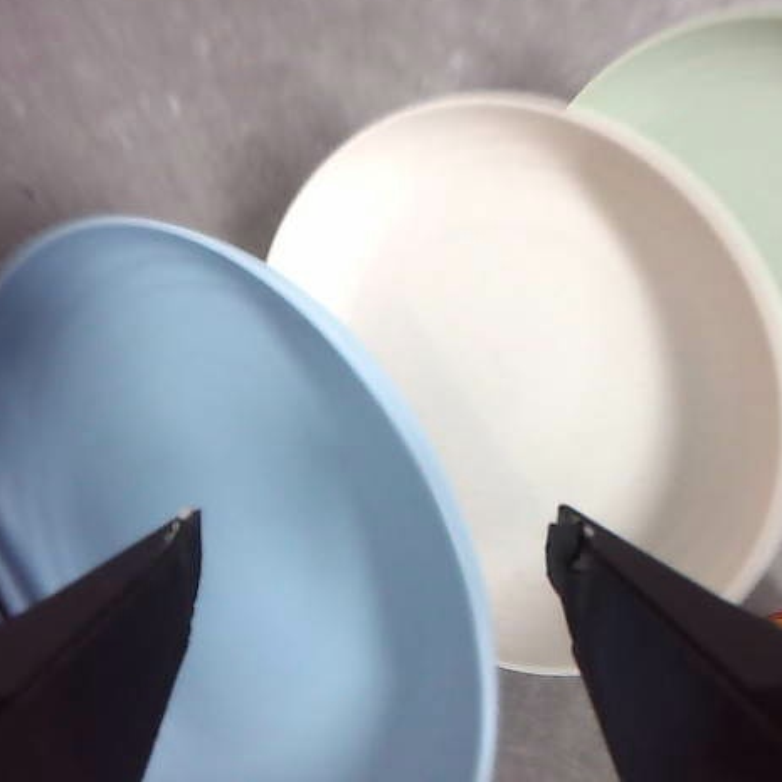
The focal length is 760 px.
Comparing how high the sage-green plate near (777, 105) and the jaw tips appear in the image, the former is higher.
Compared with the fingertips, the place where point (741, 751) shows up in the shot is lower.
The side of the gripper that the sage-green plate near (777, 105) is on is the right.
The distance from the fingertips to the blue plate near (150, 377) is 125 mm.
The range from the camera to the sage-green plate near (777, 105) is 336 mm.
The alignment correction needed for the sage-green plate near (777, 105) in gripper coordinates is 175 mm to the right and 67 mm up.
